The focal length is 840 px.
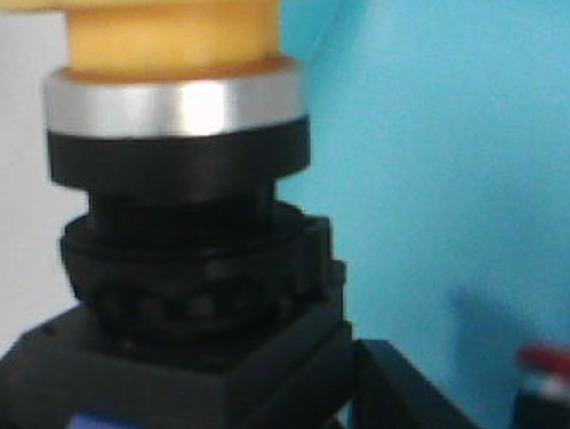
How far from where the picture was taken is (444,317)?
0.36m

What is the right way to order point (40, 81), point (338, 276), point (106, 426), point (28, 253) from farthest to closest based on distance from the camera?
point (40, 81), point (28, 253), point (338, 276), point (106, 426)

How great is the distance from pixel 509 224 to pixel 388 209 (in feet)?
0.17

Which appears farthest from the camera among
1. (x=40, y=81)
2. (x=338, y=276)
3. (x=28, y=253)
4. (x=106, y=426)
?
(x=40, y=81)

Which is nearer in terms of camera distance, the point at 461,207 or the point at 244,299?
the point at 244,299

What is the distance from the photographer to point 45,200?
37.5 cm

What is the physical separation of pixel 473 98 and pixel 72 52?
332 millimetres

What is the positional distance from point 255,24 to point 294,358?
1.68 inches

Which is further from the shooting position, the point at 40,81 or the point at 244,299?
the point at 40,81

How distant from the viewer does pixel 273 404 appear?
0.327 feet

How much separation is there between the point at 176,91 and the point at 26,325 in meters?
0.28

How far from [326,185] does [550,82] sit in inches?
4.81

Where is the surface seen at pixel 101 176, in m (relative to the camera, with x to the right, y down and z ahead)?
(-0.023, -0.005, 0.102)

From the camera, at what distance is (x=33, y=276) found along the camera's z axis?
14.15 inches

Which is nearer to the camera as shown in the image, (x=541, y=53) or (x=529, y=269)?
(x=529, y=269)

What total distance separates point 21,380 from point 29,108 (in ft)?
1.03

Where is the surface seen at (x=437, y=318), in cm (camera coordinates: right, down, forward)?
(6.3, 4.4, 36.3)

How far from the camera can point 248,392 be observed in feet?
0.32

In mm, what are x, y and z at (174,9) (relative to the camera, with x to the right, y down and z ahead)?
(-13, -25, 100)

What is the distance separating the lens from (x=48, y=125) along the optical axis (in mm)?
104

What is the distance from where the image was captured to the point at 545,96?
1.357ft

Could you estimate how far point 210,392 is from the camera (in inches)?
3.62

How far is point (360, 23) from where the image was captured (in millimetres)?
423
